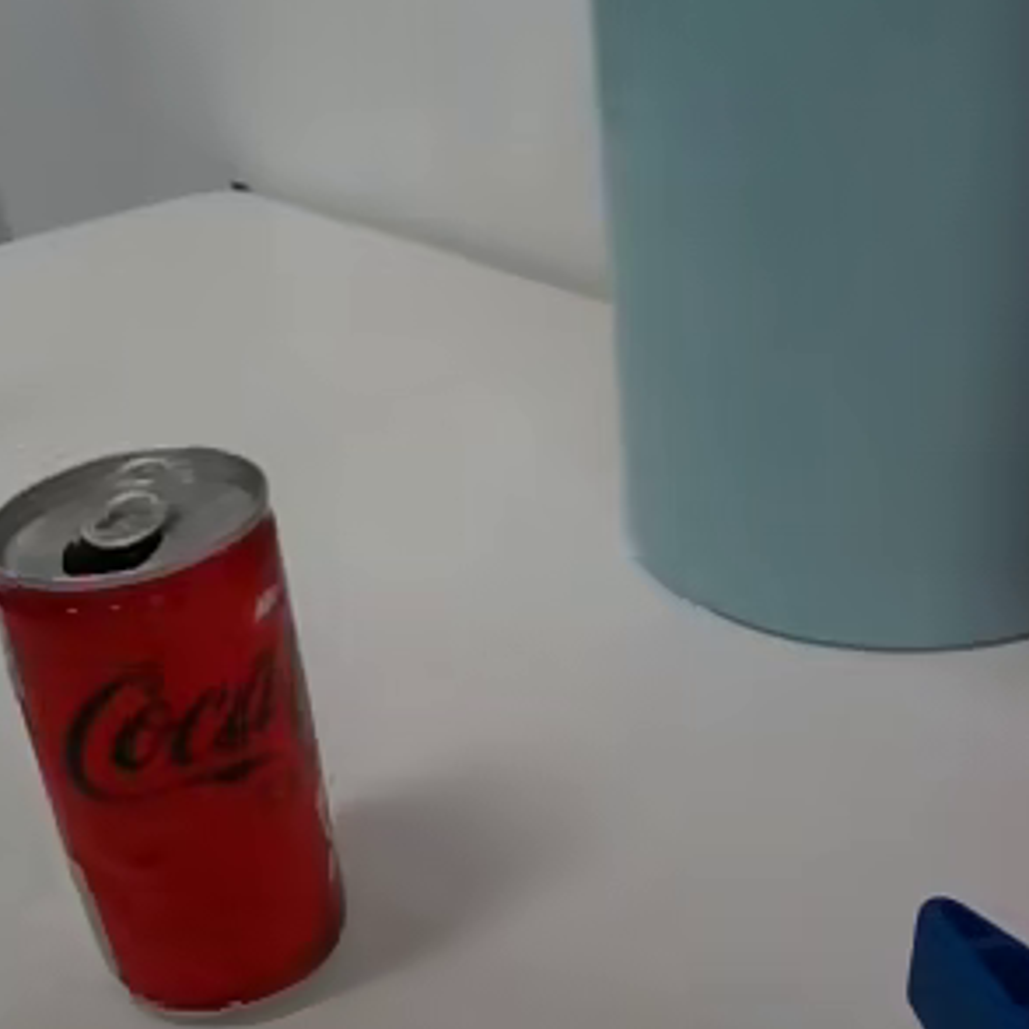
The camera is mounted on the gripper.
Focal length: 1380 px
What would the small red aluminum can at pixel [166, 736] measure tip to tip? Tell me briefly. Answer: Around 111 mm long.
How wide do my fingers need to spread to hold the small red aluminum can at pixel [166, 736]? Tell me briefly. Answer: Close to 51 mm.
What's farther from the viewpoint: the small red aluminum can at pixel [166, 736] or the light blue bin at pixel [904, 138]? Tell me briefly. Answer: The light blue bin sits farther back.
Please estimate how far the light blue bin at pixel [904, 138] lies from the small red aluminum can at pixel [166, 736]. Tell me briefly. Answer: Around 201 mm, point to point.
